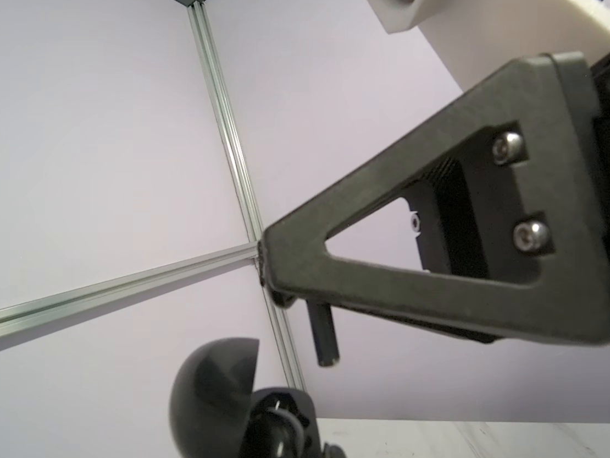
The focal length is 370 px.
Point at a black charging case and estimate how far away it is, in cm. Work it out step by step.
Position in the image: (215, 407)
Edges: (169, 404), (250, 414)
Size in the image = sqrt((250 - 169)^2 + (414 - 404)^2) = 82 px
Actual size: about 2.0 cm
Distance from the camera = focal length * actual size / size in the image = 370 * 2.0 / 82 = 9.0 cm
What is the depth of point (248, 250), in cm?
85.6
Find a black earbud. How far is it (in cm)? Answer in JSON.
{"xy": [325, 332], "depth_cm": 9.8}
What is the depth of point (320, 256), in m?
0.093
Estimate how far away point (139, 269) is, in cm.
62.2
